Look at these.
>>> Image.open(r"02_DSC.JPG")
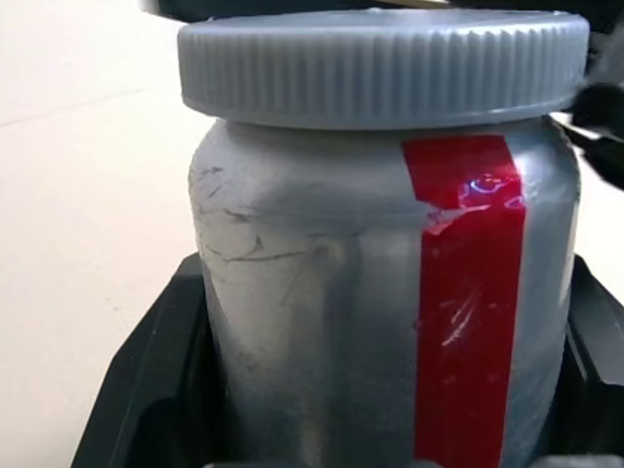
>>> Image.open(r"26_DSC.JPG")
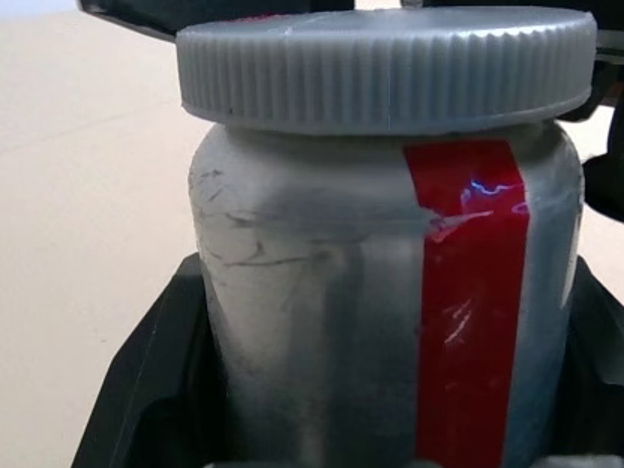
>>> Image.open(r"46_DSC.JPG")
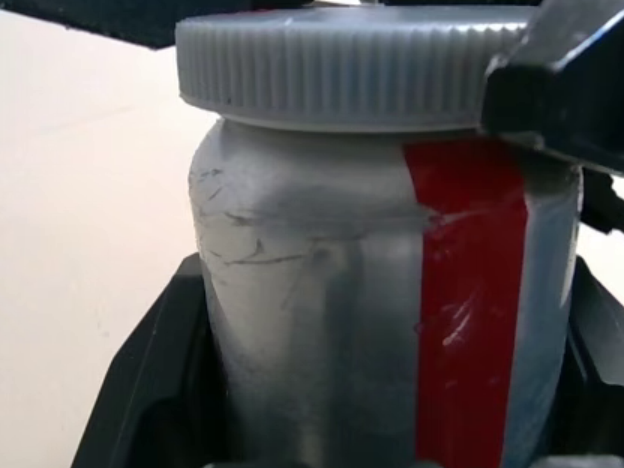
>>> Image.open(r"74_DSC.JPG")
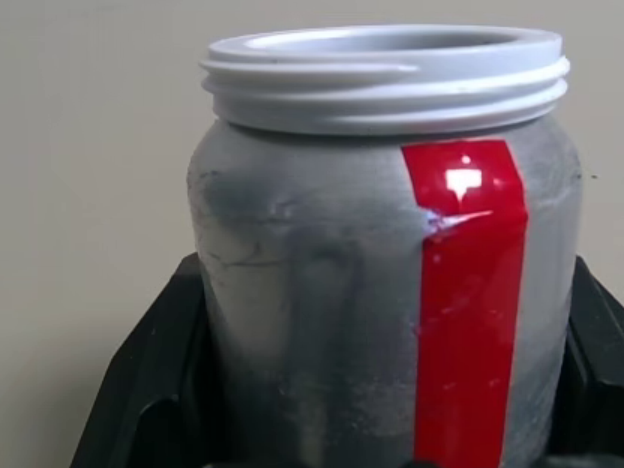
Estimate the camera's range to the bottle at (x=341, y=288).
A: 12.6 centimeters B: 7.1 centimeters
B
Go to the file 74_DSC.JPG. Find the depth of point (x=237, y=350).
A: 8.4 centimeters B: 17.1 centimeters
A
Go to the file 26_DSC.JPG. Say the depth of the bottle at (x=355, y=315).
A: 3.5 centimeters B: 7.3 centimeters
B
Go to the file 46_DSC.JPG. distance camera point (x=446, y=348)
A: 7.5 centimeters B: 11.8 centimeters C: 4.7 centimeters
A
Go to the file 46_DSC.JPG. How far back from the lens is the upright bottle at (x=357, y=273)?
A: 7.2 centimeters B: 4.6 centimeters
A
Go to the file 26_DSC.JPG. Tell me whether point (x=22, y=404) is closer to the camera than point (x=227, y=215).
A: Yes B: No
B
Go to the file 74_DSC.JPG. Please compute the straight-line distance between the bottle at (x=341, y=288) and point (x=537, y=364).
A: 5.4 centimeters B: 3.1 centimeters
B
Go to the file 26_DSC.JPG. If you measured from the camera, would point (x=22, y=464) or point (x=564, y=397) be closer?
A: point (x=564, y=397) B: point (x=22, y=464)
A
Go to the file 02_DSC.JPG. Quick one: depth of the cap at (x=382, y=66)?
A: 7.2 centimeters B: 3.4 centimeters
A
